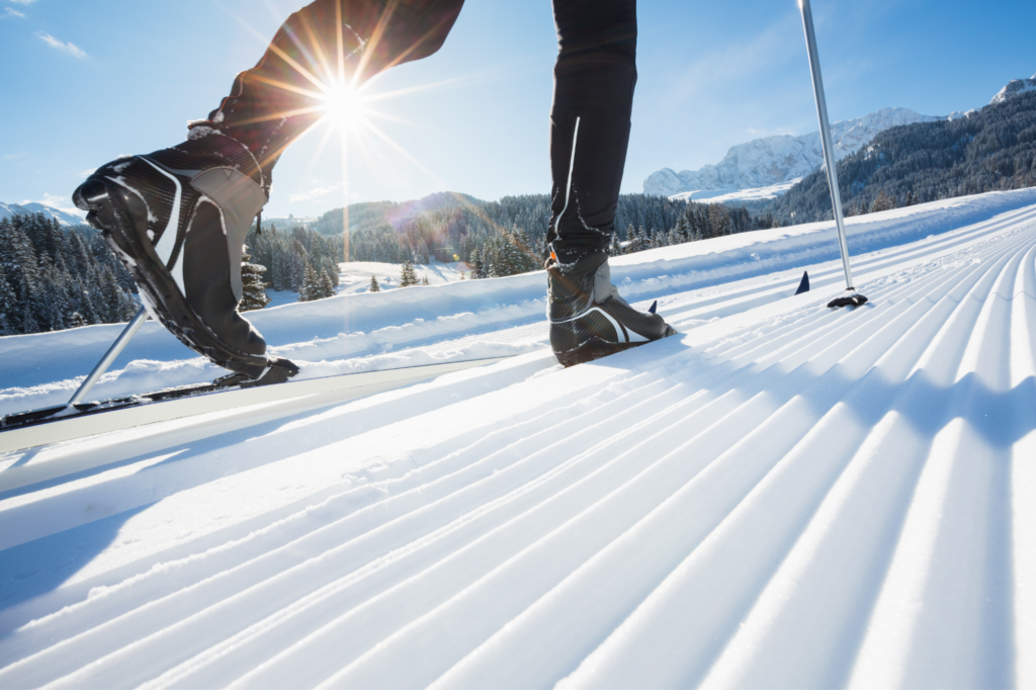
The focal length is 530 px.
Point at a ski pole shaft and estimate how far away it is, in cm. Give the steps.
Location: (110, 355)
Edge pixels: (70, 406), (146, 310)
Size in the image = sqrt((146 - 70)^2 + (406 - 310)^2) = 122 px
Actual size ≈ 16.9 cm
Distance from the camera = focal length * actual size / size in the image = 530 * 16.9 / 122 = 73.4 cm
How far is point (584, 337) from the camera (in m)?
0.775
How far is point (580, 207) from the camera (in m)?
0.710
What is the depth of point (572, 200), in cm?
71.1
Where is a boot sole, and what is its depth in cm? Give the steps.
Location: (158, 275)
Edge pixels: (81, 184), (251, 377)
Size in the image = sqrt((251 - 81)^2 + (377 - 184)^2) = 257 px
Actual size ≈ 29.0 cm
Distance from the camera = focal length * actual size / size in the image = 530 * 29.0 / 257 = 59.8 cm
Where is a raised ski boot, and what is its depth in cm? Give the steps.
Location: (188, 243)
Edge pixels: (149, 154), (249, 377)
Size in the image = sqrt((249 - 149)^2 + (377 - 154)^2) = 244 px
Actual size ≈ 28.3 cm
Distance from the camera = focal length * actual size / size in the image = 530 * 28.3 / 244 = 61.5 cm
